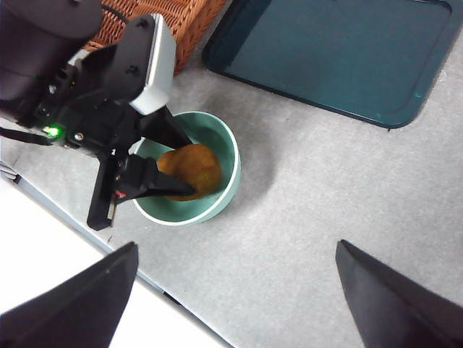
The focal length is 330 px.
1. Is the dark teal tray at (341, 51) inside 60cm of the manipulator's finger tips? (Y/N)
Y.
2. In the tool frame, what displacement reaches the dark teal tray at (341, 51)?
Right 11.5cm, then up 6.6cm, then forward 28.5cm.
